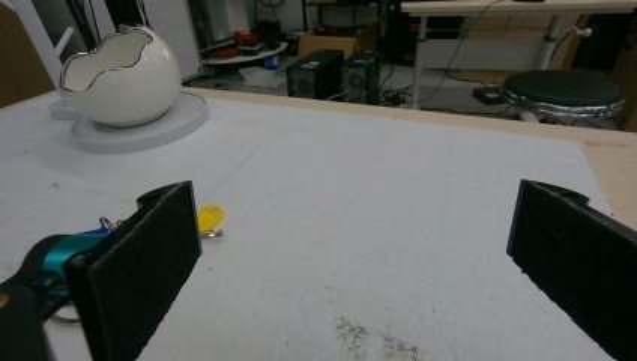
How wide should I open the fingers to get around the bowl in inches?
About 4.9 inches.

Which one is farther, camera-wise: the bowl or the yellow key tag?
The bowl.

Distance between the bowl at 120,80 and the yellow key tag at 211,214 please
Give it in inches.
About 7.8 inches.

